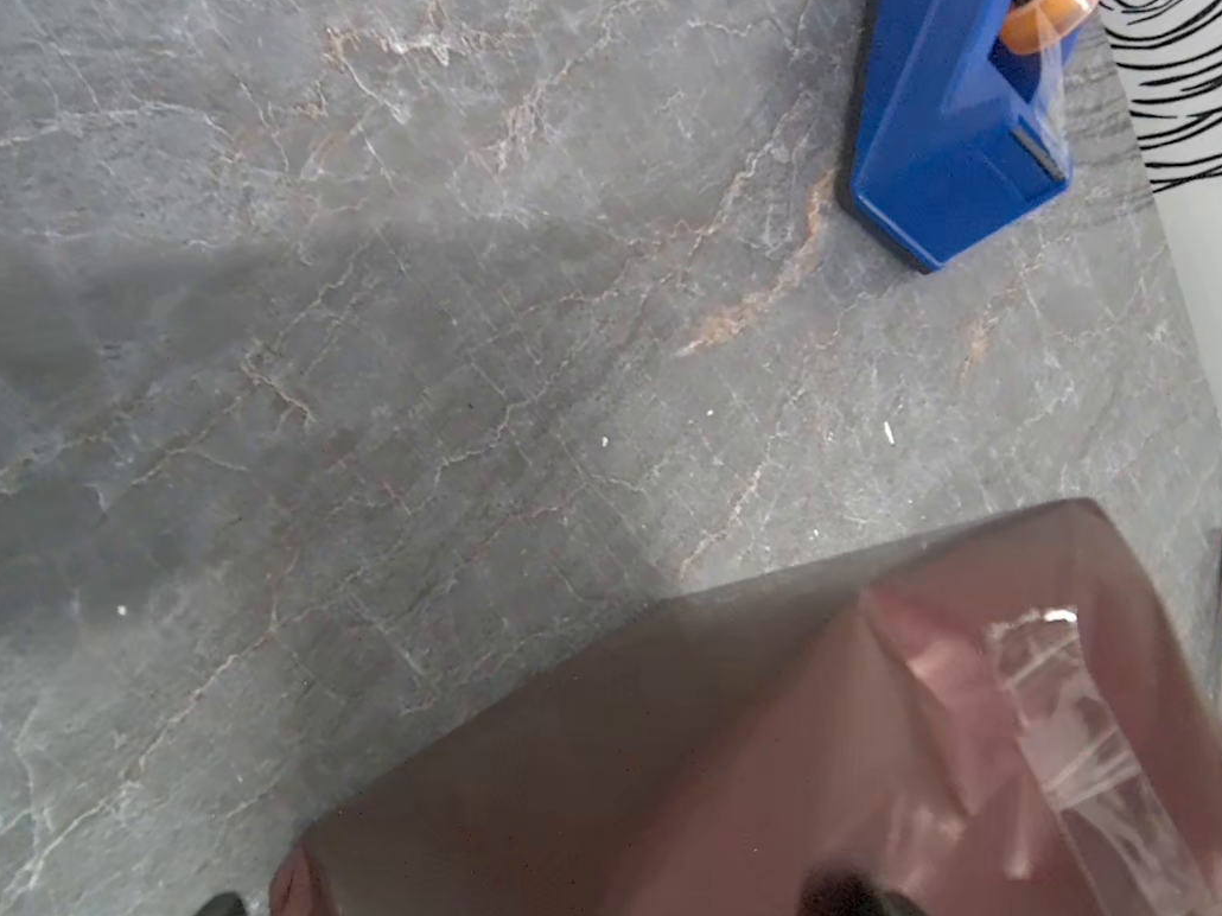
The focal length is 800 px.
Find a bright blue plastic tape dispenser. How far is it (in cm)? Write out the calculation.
Location: (955, 71)
Edges: (869, 29), (1068, 61)
Size in pixels = sqrt((1068 - 869)^2 + (61 - 29)^2) = 202 px
Physical size ≈ 7.8 cm
Depth = focal length * physical size / size in pixels = 800 * 7.8 / 202 = 30.9 cm
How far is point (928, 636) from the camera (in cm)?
11.3
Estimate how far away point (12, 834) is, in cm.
15.7
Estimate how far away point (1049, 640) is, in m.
0.122
